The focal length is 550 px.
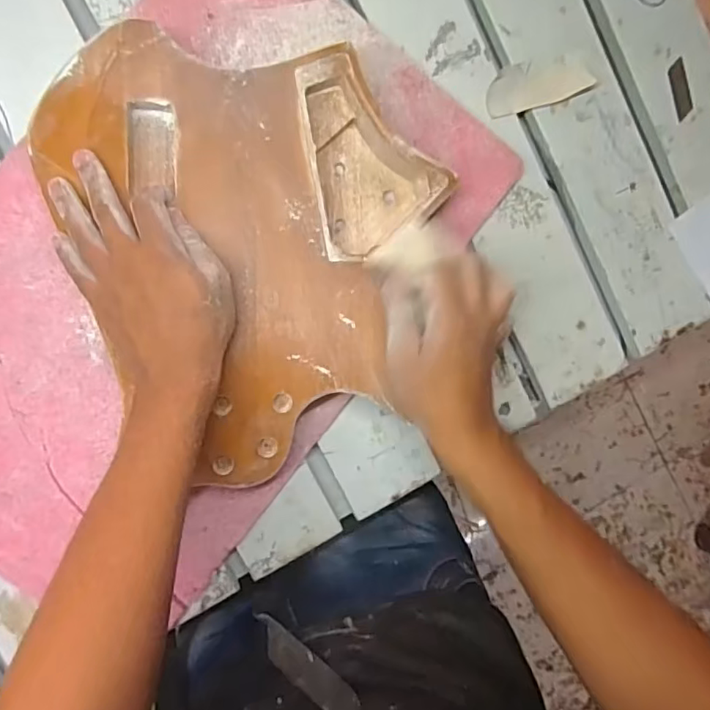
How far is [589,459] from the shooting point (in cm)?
144.6

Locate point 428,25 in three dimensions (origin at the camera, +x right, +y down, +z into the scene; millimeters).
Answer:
(63, -290, 475)

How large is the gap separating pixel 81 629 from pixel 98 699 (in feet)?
0.099

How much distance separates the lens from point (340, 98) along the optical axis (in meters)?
0.438

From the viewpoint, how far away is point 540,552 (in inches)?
14.93

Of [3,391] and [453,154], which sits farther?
[453,154]

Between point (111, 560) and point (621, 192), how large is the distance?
514 millimetres

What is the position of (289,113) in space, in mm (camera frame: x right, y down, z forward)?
(-51, -183, 408)

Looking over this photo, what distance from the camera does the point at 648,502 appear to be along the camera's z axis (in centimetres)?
148.0

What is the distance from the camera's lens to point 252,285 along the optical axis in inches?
16.36

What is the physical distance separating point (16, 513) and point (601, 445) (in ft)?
4.425

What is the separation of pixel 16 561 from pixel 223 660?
7.76 inches

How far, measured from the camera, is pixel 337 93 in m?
0.437

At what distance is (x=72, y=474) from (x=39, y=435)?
0.041 metres

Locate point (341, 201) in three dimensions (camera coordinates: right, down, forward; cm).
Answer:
(-1.2, -13.0, 46.0)

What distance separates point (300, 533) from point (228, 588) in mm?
78

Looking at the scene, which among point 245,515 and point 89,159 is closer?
point 89,159

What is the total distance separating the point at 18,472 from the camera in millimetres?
435

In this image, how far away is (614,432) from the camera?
144.9cm

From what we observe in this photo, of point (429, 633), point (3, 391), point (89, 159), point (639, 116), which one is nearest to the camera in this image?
point (89, 159)

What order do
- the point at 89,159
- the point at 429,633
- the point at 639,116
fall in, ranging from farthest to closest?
the point at 639,116 > the point at 429,633 > the point at 89,159

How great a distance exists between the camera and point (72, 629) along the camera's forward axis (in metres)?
0.256

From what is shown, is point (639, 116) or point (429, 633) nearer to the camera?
point (429, 633)
